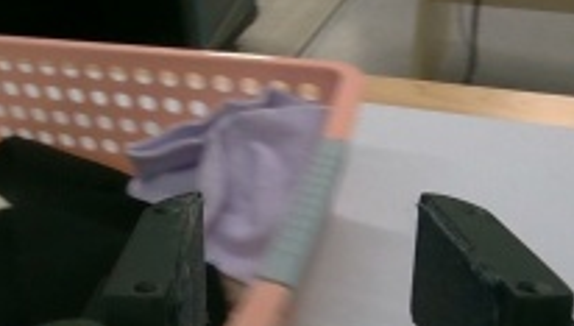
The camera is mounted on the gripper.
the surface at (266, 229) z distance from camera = 0.258 meters
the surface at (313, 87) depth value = 0.292 meters
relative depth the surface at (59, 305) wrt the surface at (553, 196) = -0.094 meters
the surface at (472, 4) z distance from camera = 1.487 meters
